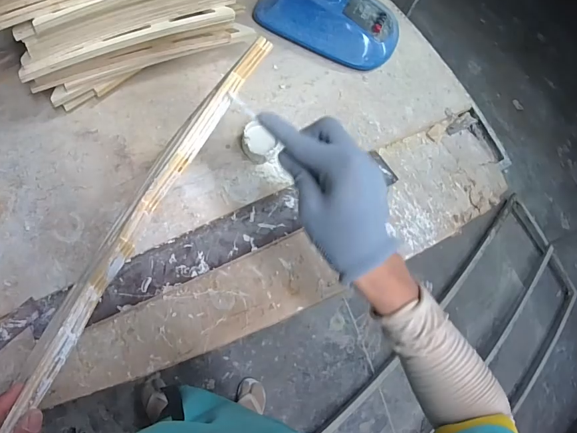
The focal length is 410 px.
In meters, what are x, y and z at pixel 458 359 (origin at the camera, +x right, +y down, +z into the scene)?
(0.161, 0.119, 0.331)

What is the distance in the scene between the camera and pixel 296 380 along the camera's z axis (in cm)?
135.9

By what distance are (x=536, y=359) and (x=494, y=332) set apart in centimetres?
36.8

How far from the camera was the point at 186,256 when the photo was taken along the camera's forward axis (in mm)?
581

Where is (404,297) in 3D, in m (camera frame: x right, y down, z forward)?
(0.097, 0.061, 0.318)

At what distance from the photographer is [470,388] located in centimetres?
32.4

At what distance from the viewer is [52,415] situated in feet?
3.645

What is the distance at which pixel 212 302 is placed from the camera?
56.3 cm

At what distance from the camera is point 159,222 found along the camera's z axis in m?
0.587

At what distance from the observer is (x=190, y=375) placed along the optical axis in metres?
1.278

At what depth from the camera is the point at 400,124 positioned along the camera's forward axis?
2.508 ft

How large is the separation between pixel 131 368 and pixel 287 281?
254 mm

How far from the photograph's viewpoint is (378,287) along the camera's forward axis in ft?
1.031

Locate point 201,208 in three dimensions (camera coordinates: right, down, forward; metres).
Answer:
(-0.133, -0.013, 0.615)

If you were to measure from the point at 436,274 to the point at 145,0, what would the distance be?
1489 mm
